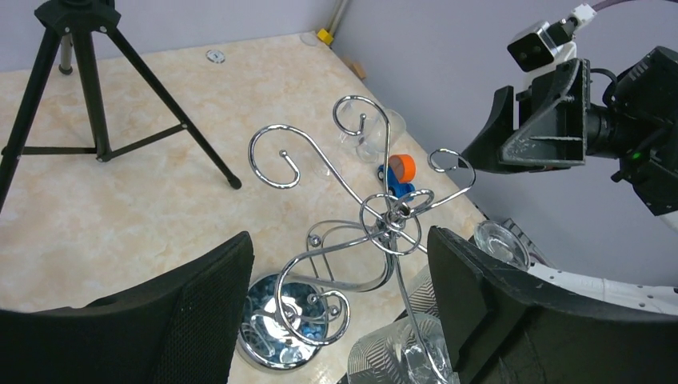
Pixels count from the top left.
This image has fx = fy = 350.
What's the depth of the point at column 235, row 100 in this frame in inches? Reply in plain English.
28.4 inches.
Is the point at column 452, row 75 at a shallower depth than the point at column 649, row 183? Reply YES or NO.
NO
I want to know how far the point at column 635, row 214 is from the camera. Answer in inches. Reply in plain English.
I'd estimate 27.7 inches.
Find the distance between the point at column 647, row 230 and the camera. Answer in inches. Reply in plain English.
The depth is 27.6 inches.
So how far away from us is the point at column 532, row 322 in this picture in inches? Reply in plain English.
About 2.7 inches.
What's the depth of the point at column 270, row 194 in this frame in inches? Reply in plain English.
It's roughly 25.0 inches from the lens.
